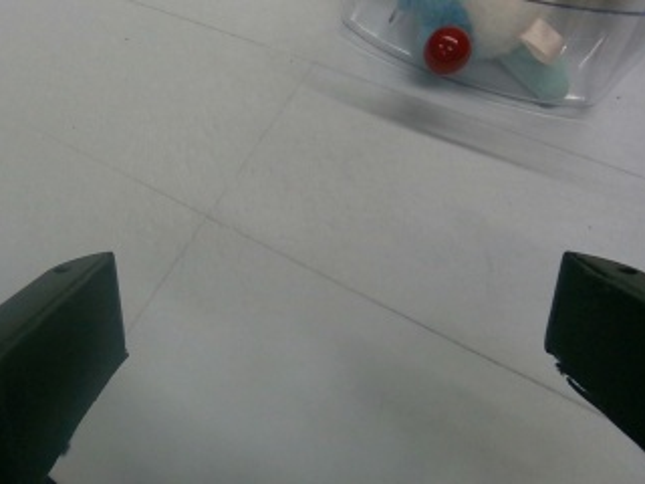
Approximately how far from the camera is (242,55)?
214mm

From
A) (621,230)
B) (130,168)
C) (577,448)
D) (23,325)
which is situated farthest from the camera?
(130,168)

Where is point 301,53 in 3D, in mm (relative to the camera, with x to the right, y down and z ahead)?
(-11, -92, 212)

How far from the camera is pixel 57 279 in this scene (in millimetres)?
75

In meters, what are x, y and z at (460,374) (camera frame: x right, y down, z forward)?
(0.047, 0.045, 0.153)

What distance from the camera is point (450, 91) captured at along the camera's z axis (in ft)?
0.65

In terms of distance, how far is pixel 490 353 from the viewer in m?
0.15

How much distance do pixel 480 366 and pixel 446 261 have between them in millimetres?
39

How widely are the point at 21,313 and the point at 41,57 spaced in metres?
0.22

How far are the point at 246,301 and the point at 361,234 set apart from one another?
2.03 inches

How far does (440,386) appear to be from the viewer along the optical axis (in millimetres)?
152

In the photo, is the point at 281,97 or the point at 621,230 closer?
the point at 621,230

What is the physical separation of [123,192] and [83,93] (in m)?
0.07

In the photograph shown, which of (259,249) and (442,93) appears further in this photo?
(442,93)

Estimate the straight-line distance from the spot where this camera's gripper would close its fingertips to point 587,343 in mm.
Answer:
57

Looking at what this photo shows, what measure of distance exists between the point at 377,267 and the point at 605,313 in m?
0.09

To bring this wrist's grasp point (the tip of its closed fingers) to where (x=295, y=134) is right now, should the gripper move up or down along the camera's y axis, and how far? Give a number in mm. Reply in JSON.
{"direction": "up", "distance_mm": 54}

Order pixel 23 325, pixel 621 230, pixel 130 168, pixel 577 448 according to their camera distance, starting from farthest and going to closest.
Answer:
1. pixel 130 168
2. pixel 621 230
3. pixel 577 448
4. pixel 23 325

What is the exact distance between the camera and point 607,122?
18.9cm

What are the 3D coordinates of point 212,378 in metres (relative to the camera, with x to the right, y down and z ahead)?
(-0.040, 0.049, 0.156)

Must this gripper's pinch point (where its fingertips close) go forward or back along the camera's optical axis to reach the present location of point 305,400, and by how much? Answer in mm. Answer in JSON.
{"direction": "forward", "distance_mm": 39}

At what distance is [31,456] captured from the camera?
0.06m

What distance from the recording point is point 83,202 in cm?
18.7

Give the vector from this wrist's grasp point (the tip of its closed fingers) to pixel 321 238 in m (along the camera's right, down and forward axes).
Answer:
(-0.002, -0.008, 0.061)

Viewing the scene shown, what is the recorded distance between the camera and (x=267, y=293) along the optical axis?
0.17 m

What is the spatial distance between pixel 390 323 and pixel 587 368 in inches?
3.14

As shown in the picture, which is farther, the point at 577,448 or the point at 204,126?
the point at 204,126
